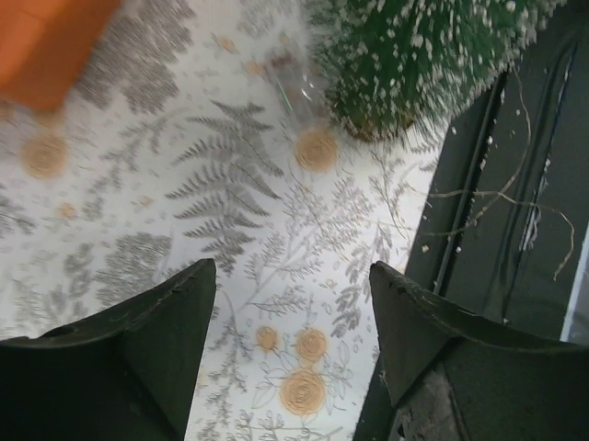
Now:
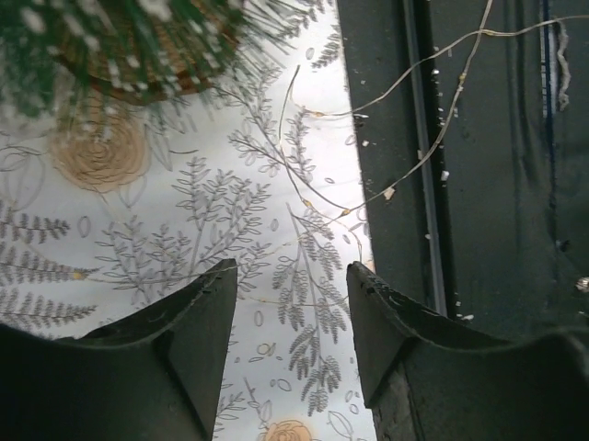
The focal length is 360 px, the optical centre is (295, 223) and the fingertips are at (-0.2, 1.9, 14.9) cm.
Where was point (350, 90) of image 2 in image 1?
[430, 187]
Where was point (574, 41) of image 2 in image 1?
[543, 220]
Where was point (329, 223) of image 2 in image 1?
[393, 240]
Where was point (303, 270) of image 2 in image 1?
[369, 254]
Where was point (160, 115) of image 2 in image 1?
[347, 153]
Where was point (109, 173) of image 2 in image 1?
[312, 163]
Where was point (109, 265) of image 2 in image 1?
[288, 200]
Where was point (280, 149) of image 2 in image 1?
[388, 194]
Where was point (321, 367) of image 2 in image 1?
[351, 312]
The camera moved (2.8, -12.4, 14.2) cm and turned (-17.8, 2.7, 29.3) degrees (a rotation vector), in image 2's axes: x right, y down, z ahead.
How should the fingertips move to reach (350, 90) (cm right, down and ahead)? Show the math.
Same point in image 1: (430, 187)
Lens distortion: small
With the camera's turn undone = (430, 187) rotated by (17.8, -2.7, -29.3) degrees = (358, 7)
Parallax in y = 7 - 90 = -83 px
Pixels from centre = 7 - 223 = -216 px
Depth = (focal length · move down - pixels from centre · move ahead) / parallax = (360 · (-12.4) - (-216) · 14.2) / (-83) = (-4464 - (-3067.2)) / (-83) = -1396.8 / (-83) = 16.8 cm
Right of the camera = (x - centre x) · depth / focal length = (350 - 295) · 16.8 / 360 = 2.6 cm
Down from the camera = (y - centre y) · depth / focal length = (90 - 223) · 16.8 / 360 = -6.2 cm
Offset = (right, down, depth) - fingertips = (2.6, -6.2, 16.8) - (-0.2, 1.9, 14.9) = (2.8, -8.1, 1.9) cm
Is that point where the fingertips would close? no
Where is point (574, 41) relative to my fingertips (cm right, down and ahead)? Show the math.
Same point in image 1: (543, 220)
Lens distortion: small
With the camera's turn undone = (543, 220) rotated by (17.8, -2.7, -29.3) degrees = (480, -19)
Parallax in x = 480 - 574 = -94 px
Pixels from centre = 480 - 295 = 185 px
Depth = (focal length · move right - pixels from centre · move ahead) / parallax = (360 · 2.8 - 185 · 14.2) / (-94) = (1008 - 2627) / (-94) = -1619 / (-94) = 17.2 cm
Right of the camera ≈ 13.5 cm
Down from the camera ≈ -8.8 cm
Offset = (right, down, depth) - fingertips = (13.5, -8.8, 17.2) - (-0.2, 1.9, 14.9) = (13.7, -10.7, 2.3) cm
Is that point where the fingertips would close? no
